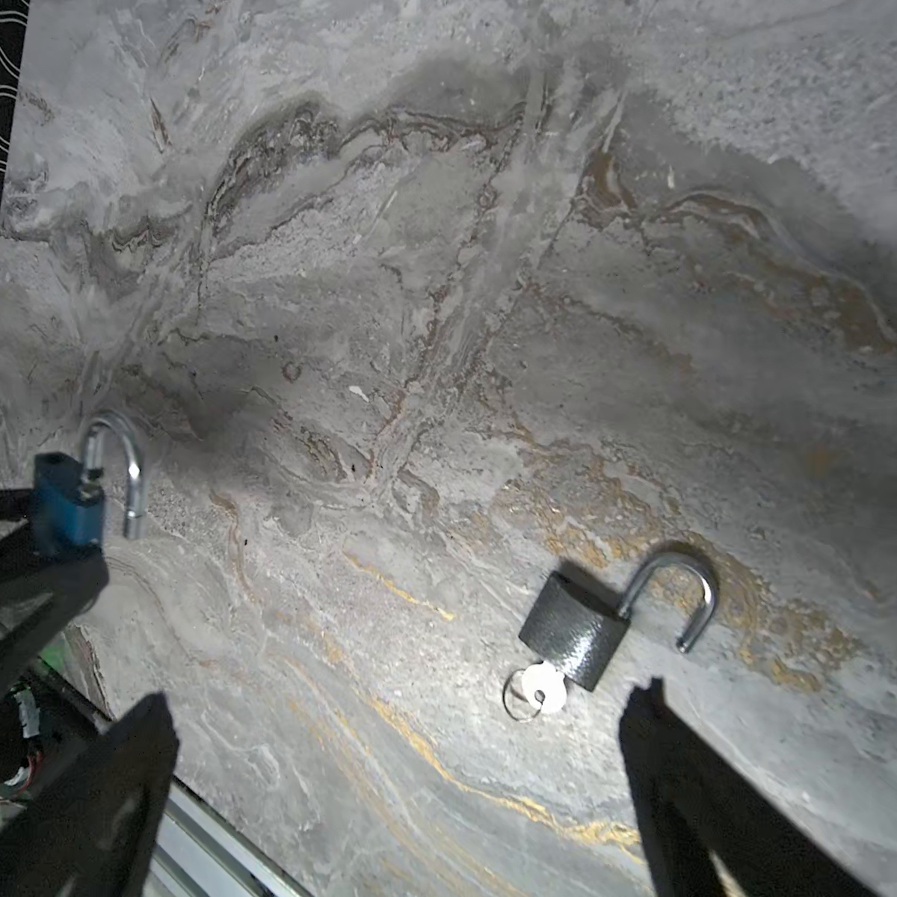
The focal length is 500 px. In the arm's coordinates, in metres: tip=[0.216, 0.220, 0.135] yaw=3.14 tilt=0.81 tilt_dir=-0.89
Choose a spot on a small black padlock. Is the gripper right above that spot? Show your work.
Small black padlock: pixel (575, 627)
Spot straight below the gripper: (559, 613)
Gap right in the image ≈ 0.006 m
Gap up in the image ≈ -0.004 m
Image right, in the arm's axes = (cos(yaw), sin(yaw)) = (cos(3.14), sin(3.14)) = (-1.000, 0.002)
Image up, in the arm's axes = (-sin(yaw), cos(yaw)) = (-0.002, -1.000)
Move = gap right · image right + gap up · image up = 0.006 · (-1.000, 0.002) + (-0.004) · (-0.002, -1.000) = (-0.006, 0.004) m
Goal = tip + move = (0.216, 0.220) + (-0.006, 0.004) = (0.210, 0.224) m
Length of the move = √((-0.006)² + 0.004²) = 0.007 m
Lined up (within 0.02 m)? 0.007 < 0.02, so yes
